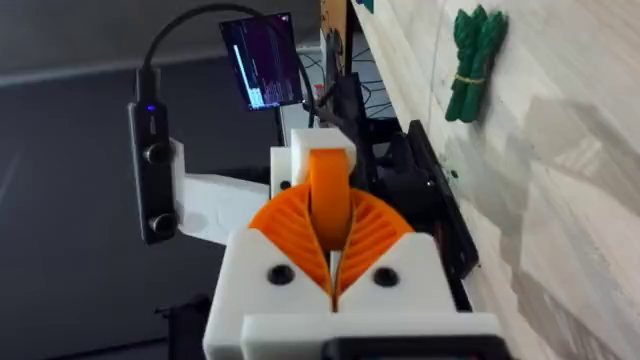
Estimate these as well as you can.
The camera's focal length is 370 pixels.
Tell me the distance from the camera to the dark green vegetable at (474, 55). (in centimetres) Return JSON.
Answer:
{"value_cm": 29.3}
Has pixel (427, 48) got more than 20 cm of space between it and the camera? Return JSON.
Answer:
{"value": true}
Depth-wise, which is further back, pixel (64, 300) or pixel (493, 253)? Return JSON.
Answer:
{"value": "pixel (64, 300)"}
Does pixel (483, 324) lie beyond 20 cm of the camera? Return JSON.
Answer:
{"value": false}
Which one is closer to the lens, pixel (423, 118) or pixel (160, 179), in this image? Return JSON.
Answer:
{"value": "pixel (160, 179)"}
